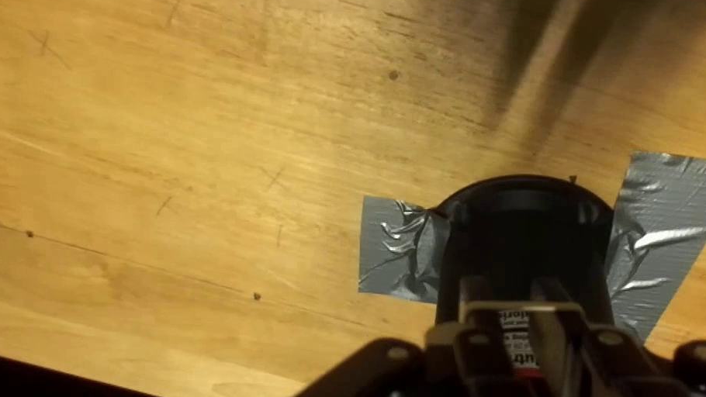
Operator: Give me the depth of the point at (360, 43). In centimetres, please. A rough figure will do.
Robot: 23 centimetres
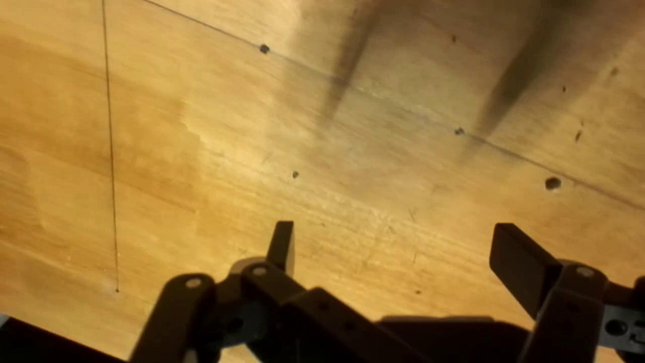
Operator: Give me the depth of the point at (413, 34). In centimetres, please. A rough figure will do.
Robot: 20 centimetres
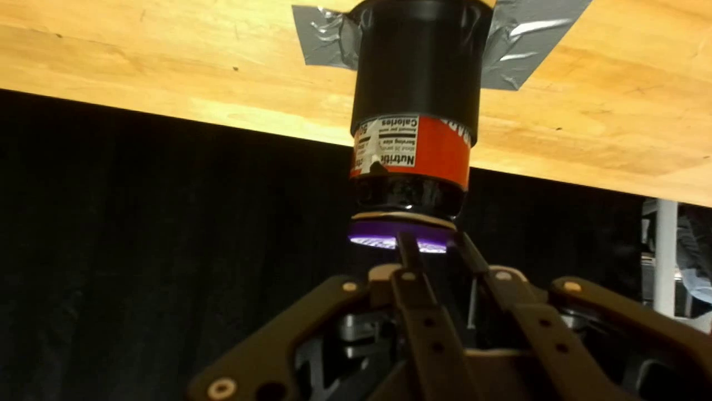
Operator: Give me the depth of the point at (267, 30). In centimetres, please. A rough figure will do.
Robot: 28 centimetres
